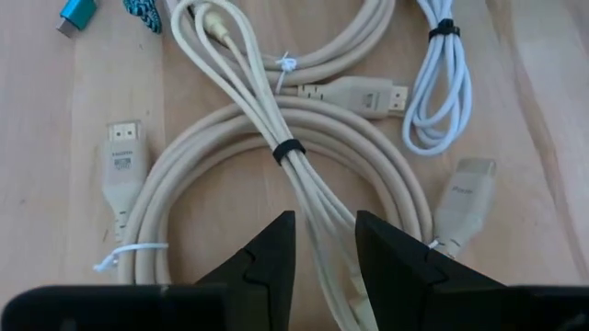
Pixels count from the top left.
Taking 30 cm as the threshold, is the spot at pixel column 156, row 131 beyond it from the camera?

No

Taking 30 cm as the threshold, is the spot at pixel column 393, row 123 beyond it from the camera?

No

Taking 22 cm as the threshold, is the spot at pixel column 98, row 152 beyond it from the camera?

No

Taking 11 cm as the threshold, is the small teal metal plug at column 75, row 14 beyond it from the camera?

Yes

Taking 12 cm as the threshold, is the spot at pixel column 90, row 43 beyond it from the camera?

Yes

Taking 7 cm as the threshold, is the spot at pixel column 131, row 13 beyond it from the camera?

Yes

